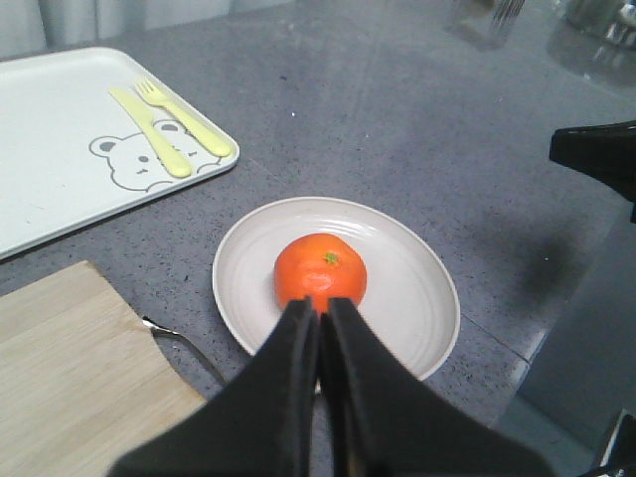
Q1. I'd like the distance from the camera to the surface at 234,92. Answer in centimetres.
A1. Around 62.5 centimetres.

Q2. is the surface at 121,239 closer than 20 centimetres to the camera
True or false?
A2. False.

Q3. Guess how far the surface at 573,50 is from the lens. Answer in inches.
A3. Around 40.5 inches.

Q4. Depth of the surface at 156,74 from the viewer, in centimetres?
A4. Around 61.9 centimetres.

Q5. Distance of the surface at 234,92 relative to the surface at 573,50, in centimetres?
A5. Around 78.3 centimetres.

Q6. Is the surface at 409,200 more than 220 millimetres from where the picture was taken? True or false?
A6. True.

